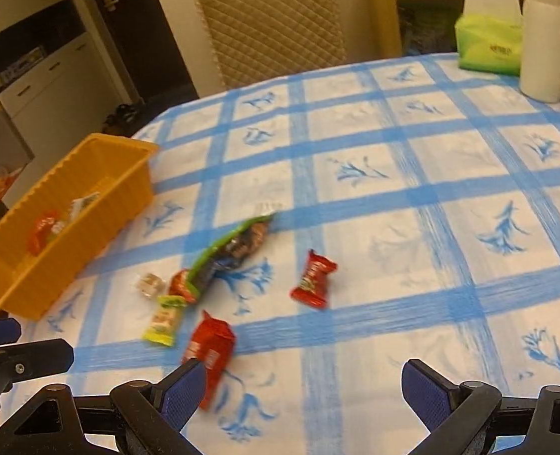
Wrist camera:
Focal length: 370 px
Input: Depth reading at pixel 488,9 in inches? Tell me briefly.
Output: Estimated at 17.6 inches.
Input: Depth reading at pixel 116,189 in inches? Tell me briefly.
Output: Estimated at 15.0 inches.
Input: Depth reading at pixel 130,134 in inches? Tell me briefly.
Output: Estimated at 107.8 inches.
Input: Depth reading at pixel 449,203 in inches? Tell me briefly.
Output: Estimated at 12.5 inches.
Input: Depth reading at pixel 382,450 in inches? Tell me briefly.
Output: Estimated at 7.5 inches.
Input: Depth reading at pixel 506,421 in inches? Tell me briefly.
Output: Estimated at 2.8 inches.
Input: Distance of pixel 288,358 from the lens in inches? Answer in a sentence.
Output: Pixel 288,358 sits about 10.0 inches away.
